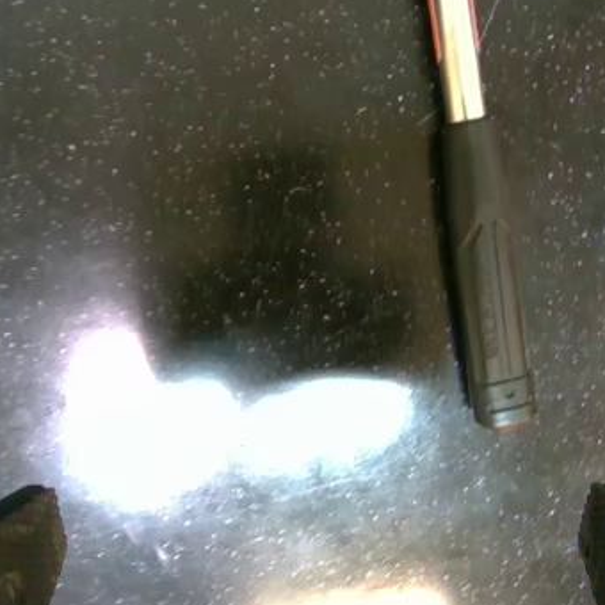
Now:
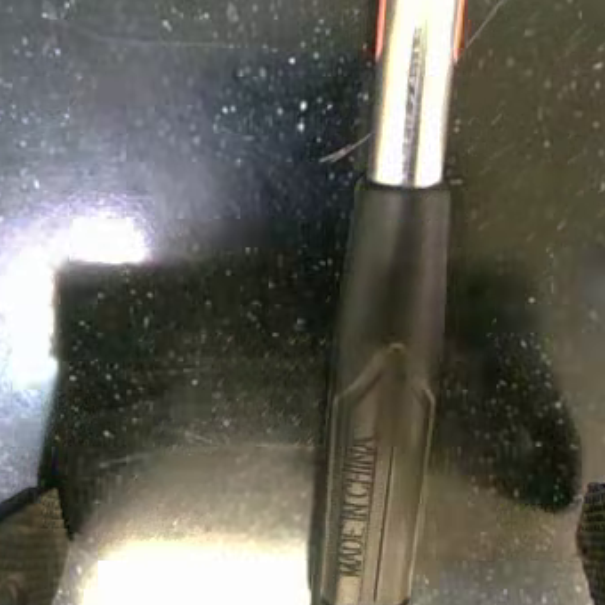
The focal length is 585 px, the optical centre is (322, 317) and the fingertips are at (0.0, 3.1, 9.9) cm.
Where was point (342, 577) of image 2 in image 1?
[488, 361]
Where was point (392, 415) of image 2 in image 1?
[493, 246]
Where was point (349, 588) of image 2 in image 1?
[493, 366]
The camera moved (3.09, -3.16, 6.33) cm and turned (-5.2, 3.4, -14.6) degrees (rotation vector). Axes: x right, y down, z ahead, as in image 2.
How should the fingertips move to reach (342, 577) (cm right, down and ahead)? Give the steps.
Match in image 1: (488, 361)
Lens distortion: small
With the camera's turn undone = (488, 361) rotated by (5.2, -3.4, 14.6) degrees = (441, 343)
Disparity in y = 343 - 577 = -234 px
Pixels from centre = 343 - 317 = 26 px
Depth = (focal length × move down - pixels from centre × move ahead) / disparity = (585 × (-3.16) - 26 × 6.33) / (-234) = (-1848.6 - 164.58) / (-234) = -2013.18 / (-234) = 8.6 cm
Right of the camera = (x - centre x) × depth / focal length = (342 - 322) × 8.6 / 585 = 0.3 cm
Down from the camera = (y - centre y) × depth / focal length = (577 - 317) × 8.6 / 585 = 3.8 cm
Offset = (right, down, depth) - fingertips = (0.3, 3.8, 8.6) - (0.0, 3.1, 9.9) = (0.3, 0.7, -1.3) cm
Is that point where the fingertips would close? yes
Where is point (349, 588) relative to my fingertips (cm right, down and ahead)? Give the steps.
Match in image 1: (493, 366)
Lens distortion: small
With the camera's turn undone = (493, 366) rotated by (5.2, -3.4, 14.6) degrees = (445, 349)
Disparity in y = 349 - 588 = -239 px
Pixels from centre = 349 - 317 = 32 px
Depth = (focal length × move down - pixels from centre × move ahead) / disparity = (585 × (-3.16) - 32 × 6.33) / (-239) = (-1848.6 - 202.56) / (-239) = -2051.16 / (-239) = 8.6 cm
Right of the camera = (x - centre x) × depth / focal length = (349 - 322) × 8.6 / 585 = 0.4 cm
Down from the camera = (y - centre y) × depth / focal length = (588 - 317) × 8.6 / 585 = 4.0 cm
Offset = (right, down, depth) - fingertips = (0.4, 4.0, 8.6) - (0.0, 3.1, 9.9) = (0.4, 0.9, -1.3) cm
Is that point where the fingertips would close? yes
